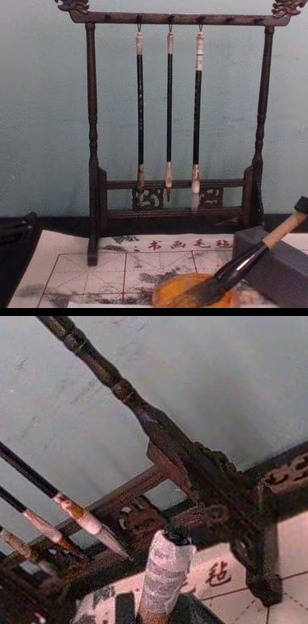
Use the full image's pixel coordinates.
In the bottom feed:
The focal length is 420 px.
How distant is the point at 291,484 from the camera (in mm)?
343

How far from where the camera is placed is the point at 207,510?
26.9 centimetres

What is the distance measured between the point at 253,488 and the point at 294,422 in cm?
7.9

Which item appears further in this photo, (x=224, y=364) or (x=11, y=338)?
(x=11, y=338)

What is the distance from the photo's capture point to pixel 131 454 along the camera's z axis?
44.2cm

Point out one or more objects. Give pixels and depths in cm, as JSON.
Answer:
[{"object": "whitish end cap", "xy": [167, 572], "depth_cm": 14.3}]

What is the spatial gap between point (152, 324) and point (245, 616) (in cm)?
23.3

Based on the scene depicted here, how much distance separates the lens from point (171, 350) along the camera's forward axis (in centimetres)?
35.3

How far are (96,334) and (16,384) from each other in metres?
0.11

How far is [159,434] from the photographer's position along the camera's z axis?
26.5 centimetres

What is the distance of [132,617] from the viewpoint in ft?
0.51

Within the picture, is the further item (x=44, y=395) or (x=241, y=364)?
(x=44, y=395)

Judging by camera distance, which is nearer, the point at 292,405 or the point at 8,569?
the point at 292,405

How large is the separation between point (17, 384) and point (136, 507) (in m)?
0.19

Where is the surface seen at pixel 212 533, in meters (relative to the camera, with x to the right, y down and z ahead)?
(0.051, 0.056, 0.375)

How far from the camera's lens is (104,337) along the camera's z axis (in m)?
0.36

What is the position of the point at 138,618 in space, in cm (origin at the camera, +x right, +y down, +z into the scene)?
(-0.6, 5.6, 15.8)

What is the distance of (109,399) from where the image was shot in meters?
0.40
